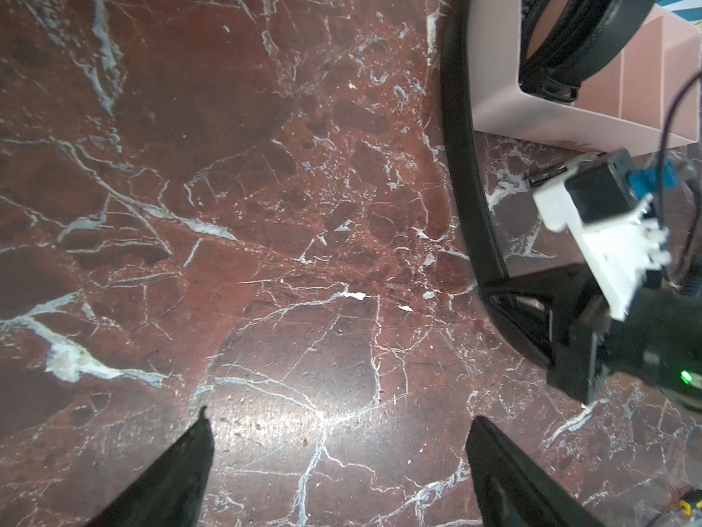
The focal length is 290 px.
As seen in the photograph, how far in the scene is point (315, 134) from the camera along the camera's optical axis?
23.9 centimetres

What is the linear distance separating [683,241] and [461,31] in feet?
1.634

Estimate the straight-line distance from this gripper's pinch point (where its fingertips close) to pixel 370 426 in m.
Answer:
0.193

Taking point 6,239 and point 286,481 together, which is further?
point 286,481

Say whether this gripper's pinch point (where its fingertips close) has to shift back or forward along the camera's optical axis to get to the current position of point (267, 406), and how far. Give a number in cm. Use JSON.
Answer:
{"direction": "forward", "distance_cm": 13.3}

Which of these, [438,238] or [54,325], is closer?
[54,325]

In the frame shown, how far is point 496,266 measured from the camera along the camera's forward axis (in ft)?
0.928

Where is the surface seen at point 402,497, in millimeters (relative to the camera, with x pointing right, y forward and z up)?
(48, 281, -207)

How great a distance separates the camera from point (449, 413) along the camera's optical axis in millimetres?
302

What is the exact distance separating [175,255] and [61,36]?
139 millimetres

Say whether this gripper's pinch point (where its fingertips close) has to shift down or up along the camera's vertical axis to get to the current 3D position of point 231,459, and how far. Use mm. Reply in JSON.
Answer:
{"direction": "down", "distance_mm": 88}

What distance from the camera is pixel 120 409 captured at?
0.190m

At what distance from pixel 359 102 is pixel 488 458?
0.250 m

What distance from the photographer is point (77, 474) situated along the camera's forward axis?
182 mm

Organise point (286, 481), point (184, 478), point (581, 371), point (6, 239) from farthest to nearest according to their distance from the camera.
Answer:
point (286, 481), point (581, 371), point (6, 239), point (184, 478)

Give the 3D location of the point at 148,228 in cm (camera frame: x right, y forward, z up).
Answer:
(-13.7, 19.4, 2.2)

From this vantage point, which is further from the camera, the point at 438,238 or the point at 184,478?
the point at 438,238

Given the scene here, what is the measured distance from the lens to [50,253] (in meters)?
0.174

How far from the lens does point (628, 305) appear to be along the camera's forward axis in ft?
0.657

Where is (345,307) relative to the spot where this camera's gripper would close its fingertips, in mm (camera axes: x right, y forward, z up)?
(-2, 158, 15)

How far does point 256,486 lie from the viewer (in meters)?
0.226

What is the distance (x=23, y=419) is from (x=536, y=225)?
1.522 feet

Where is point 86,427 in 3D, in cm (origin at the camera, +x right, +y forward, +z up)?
(-17.0, 18.3, -9.8)

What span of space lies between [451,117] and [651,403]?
1.672 feet

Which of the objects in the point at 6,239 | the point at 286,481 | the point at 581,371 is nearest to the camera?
the point at 6,239

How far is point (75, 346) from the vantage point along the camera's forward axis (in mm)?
180

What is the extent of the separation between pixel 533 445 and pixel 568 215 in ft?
0.940
